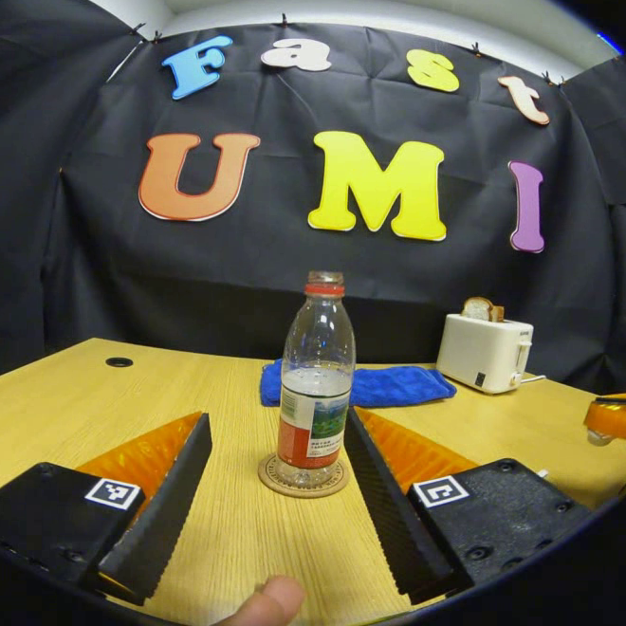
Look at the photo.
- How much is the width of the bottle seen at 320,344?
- Close to 50 millimetres.
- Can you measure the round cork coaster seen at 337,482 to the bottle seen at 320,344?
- ~159 millimetres
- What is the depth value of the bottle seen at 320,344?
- 199 millimetres or so.
